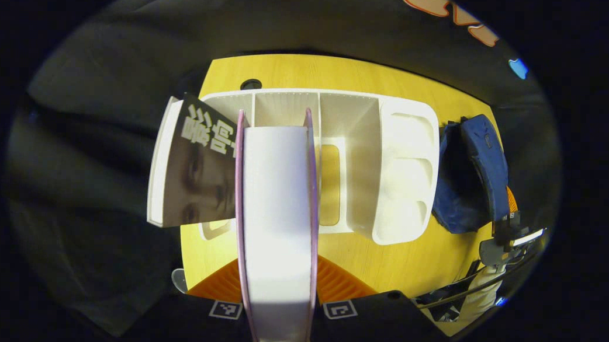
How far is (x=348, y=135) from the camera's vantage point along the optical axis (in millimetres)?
377

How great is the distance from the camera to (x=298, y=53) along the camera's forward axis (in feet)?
1.392

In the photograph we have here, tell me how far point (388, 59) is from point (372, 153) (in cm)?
36.5

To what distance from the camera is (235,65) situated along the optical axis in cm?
41.8

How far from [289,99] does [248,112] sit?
67mm

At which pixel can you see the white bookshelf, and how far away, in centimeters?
(404, 168), 24.2 centimeters

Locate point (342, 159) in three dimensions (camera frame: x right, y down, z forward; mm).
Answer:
(84, -30, 403)

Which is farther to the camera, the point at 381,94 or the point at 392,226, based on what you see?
the point at 381,94

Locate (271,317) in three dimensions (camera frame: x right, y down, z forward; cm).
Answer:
(-1.3, 8.3, 6.5)

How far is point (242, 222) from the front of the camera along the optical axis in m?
0.077

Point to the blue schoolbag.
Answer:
(468, 174)

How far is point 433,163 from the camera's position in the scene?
23.5 centimetres

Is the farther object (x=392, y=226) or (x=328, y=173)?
(x=328, y=173)

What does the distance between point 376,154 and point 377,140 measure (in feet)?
0.070

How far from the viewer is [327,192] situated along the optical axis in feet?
1.297

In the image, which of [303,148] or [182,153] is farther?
[182,153]

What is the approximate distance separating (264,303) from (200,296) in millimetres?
33

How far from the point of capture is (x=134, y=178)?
419mm

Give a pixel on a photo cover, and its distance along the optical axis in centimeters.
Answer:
[196, 168], 18.5 centimeters

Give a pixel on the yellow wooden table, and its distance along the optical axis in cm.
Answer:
[404,262], 37.7 cm

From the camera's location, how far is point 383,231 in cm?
24.0
